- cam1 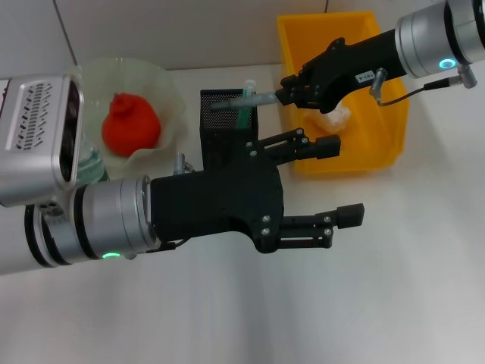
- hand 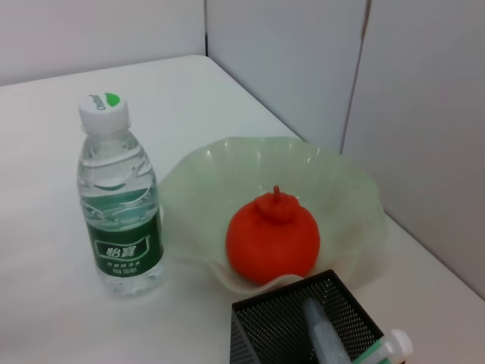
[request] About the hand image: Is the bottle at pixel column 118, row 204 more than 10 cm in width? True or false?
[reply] False.
